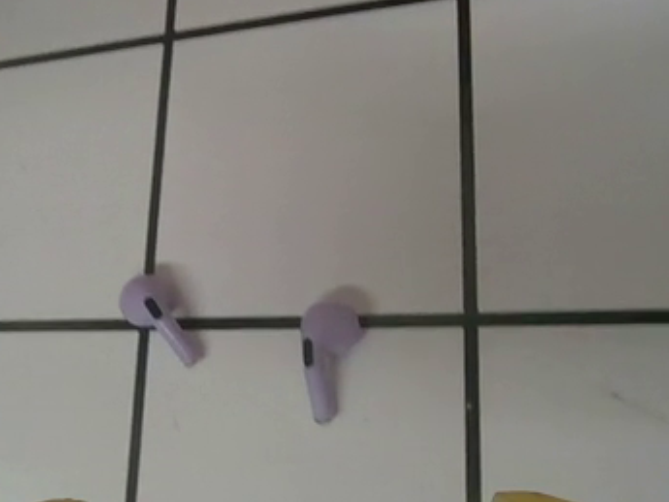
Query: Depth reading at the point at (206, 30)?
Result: 25.8 cm
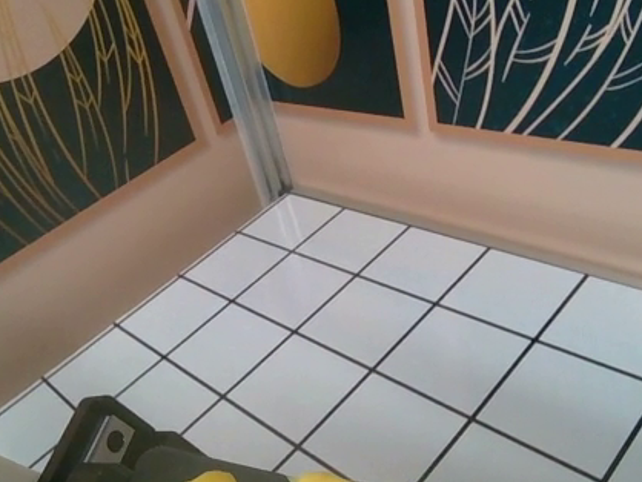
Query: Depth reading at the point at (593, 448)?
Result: 44.0 cm
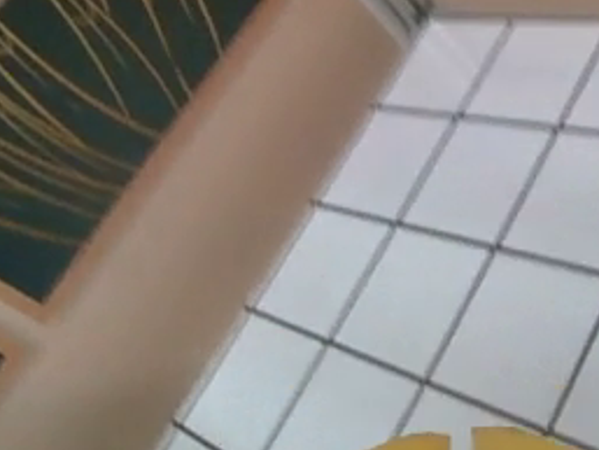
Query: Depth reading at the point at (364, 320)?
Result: 65.8 cm
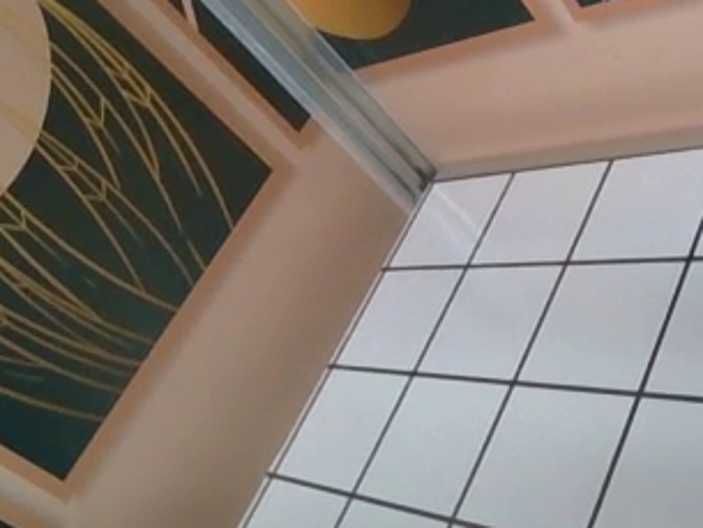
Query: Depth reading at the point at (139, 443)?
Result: 73.3 cm
